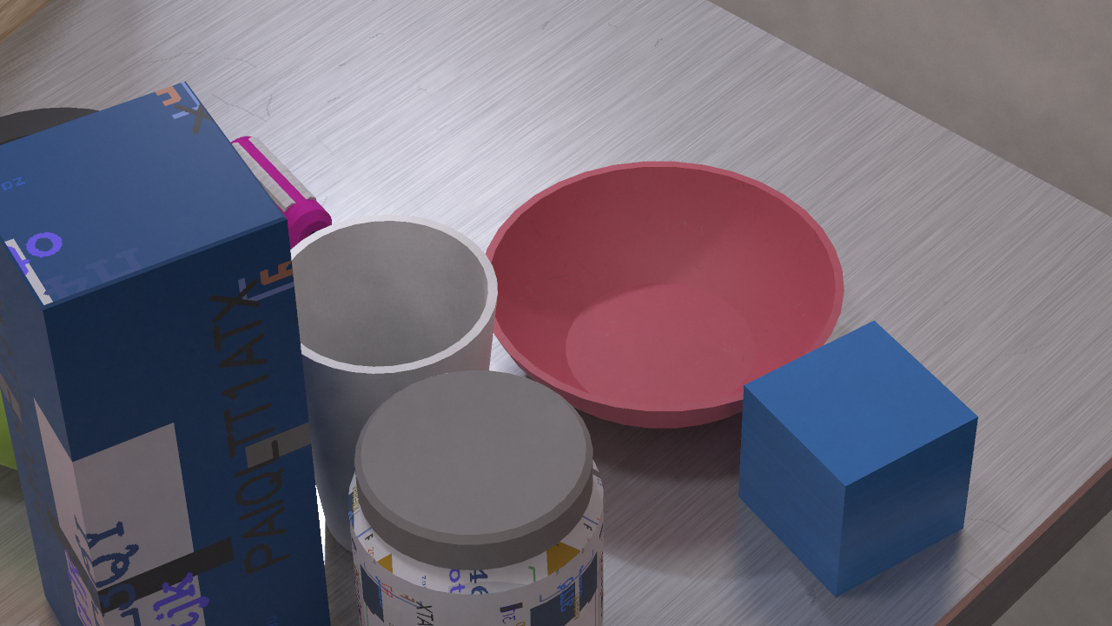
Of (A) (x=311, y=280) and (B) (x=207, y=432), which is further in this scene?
(A) (x=311, y=280)

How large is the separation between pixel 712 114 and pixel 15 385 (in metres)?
0.36

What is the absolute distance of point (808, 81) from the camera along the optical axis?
3.614 feet

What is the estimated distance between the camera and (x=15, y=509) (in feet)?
3.09

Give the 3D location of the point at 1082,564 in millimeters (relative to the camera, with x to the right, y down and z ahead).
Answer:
(256, 123, 1359)

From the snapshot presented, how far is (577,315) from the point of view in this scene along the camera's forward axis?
39.43 inches

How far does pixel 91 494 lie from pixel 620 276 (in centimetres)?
27.6

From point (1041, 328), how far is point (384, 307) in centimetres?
24.5

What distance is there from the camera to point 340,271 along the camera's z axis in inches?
35.56

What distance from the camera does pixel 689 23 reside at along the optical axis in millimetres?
1129

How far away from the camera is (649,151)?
3.518ft

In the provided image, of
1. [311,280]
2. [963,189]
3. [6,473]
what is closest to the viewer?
[311,280]

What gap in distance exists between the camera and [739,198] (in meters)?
1.01

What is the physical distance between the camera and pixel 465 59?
1114mm

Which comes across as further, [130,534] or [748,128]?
[748,128]

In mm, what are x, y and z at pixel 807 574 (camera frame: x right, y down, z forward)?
(83, 86, 918)

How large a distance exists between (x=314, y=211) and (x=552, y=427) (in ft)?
0.76
